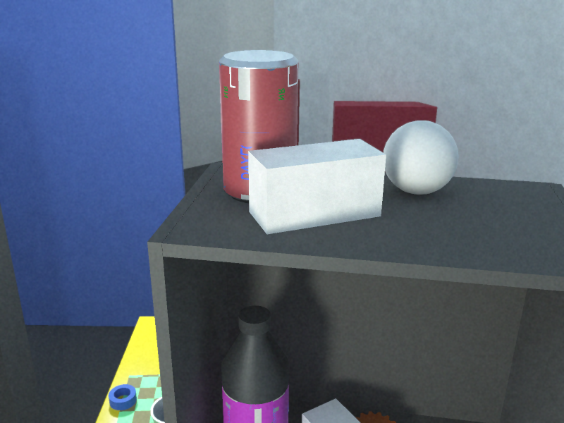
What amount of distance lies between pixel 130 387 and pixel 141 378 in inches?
2.13

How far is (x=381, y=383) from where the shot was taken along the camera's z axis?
689 millimetres

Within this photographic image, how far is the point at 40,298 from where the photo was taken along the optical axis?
2752 millimetres

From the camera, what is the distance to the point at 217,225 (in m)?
0.47

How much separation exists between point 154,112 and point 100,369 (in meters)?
1.12

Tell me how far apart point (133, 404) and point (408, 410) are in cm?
64.3

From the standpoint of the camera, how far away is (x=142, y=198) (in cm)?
253.5

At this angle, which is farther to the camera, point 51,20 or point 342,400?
point 51,20

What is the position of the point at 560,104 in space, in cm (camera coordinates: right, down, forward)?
(144.8, -55.4, 306.1)

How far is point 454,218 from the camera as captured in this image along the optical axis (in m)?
0.49

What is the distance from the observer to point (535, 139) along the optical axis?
10.574ft

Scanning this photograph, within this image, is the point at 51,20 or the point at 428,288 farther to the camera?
the point at 51,20

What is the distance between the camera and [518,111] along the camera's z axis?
3.27 meters

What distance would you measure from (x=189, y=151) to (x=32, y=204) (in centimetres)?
229.8

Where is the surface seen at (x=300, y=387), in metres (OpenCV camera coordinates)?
(0.023, 0.212, 0.711)

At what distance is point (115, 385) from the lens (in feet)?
3.94
